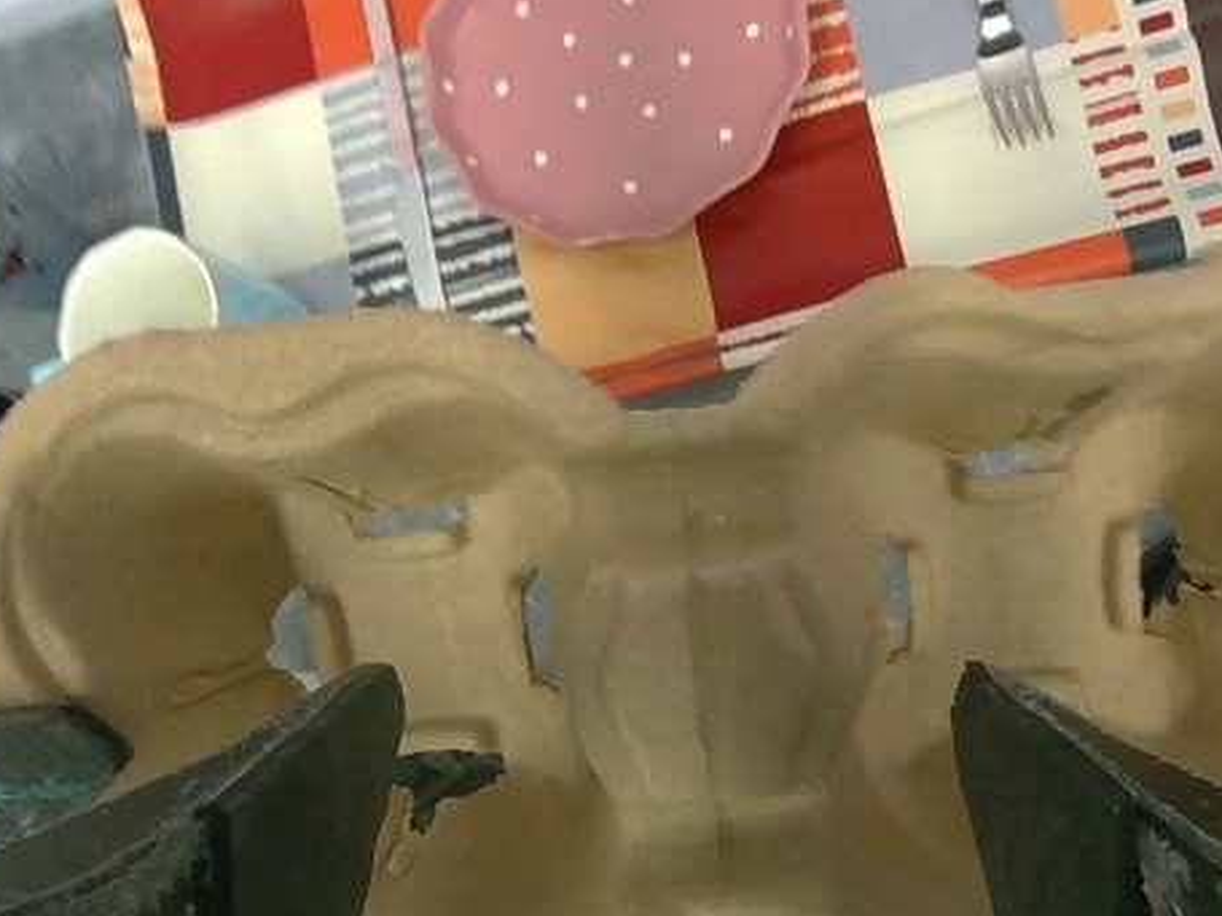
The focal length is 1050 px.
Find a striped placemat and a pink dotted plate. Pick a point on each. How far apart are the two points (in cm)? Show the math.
Striped placemat: at (989, 159), depth ≈ 48.0 cm
Pink dotted plate: at (613, 52), depth ≈ 51.5 cm
Offset in the image plane ≈ 18.7 cm
Depth offset = 51.5 − 48.0 = 3.5 cm
Total distance = √(offset in the image plane² + depth offset²) = √(18.7² + 3.5²) = 19.0 cm
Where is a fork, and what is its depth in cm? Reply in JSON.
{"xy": [995, 28], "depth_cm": 48.2}
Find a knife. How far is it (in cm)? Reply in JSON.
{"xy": [398, 135], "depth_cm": 54.8}
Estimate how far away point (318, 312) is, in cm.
55.7
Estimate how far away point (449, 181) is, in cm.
54.2
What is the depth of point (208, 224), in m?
0.572
